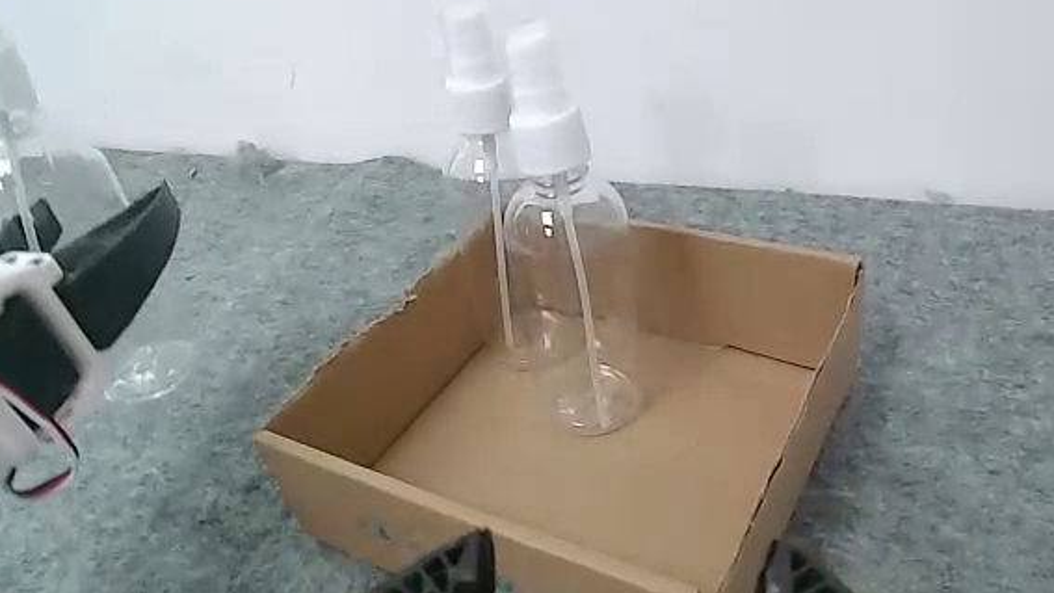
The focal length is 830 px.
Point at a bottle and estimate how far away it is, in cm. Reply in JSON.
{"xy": [569, 238], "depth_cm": 34.7}
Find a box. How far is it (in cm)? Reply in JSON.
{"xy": [634, 534], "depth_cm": 36.4}
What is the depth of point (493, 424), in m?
0.424
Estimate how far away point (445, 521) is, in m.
0.293
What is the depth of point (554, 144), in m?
0.334
